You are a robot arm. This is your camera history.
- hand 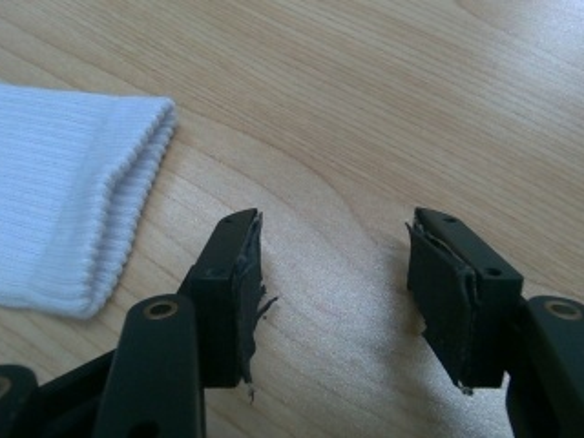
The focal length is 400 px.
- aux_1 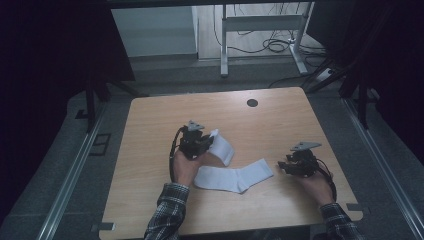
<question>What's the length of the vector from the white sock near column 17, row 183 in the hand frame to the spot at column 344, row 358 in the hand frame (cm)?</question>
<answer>About 11.4 cm apart.</answer>
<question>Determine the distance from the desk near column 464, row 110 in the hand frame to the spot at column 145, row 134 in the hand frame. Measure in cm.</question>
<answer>Estimated: 10.6 cm.</answer>
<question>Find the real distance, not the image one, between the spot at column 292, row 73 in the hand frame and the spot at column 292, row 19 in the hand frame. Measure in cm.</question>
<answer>Around 2.8 cm.</answer>
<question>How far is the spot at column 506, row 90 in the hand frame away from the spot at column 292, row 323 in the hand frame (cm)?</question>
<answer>It comes to 11.0 cm.</answer>
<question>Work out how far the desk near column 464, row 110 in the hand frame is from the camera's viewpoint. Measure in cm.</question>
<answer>About 13.5 cm.</answer>
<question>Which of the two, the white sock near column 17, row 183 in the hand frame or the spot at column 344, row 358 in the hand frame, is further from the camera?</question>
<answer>I think the white sock near column 17, row 183 in the hand frame.</answer>
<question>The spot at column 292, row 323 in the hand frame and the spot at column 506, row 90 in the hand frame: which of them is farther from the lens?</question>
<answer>The spot at column 506, row 90 in the hand frame is farther.</answer>
